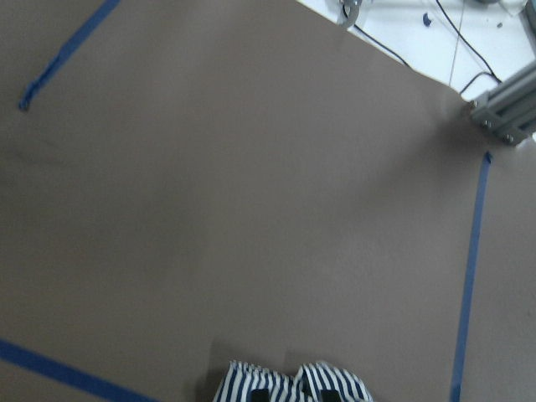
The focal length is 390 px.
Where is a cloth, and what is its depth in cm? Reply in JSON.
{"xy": [316, 377], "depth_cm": 26.8}
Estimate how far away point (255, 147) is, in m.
0.331
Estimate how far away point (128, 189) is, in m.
0.283
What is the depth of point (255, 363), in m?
0.270
